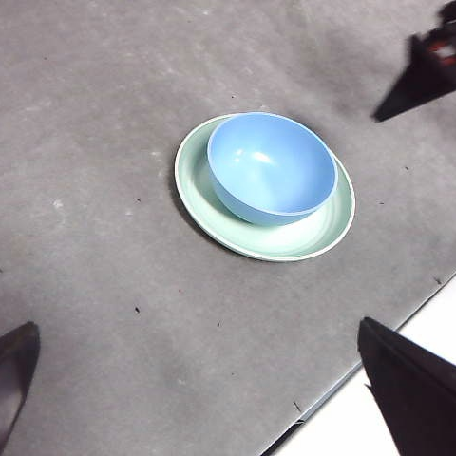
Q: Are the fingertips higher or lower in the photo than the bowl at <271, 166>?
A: lower
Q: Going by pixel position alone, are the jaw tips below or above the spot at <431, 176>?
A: below
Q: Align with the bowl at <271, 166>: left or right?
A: right
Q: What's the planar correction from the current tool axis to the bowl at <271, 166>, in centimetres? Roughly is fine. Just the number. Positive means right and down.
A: [8, 4]
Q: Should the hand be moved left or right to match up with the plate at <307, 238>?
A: right
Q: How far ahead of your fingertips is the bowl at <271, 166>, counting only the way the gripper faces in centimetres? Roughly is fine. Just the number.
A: 39
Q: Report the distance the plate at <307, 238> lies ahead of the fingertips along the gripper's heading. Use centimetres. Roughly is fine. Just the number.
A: 32
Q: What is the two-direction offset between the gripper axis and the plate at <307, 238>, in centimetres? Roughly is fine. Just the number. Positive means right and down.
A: [11, 10]
